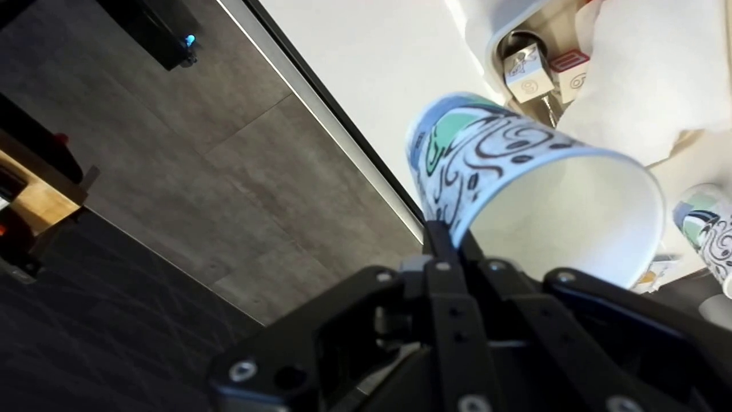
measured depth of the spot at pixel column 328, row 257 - 1.73m
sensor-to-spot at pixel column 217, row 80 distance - 1.22m
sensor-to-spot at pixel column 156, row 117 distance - 1.27m
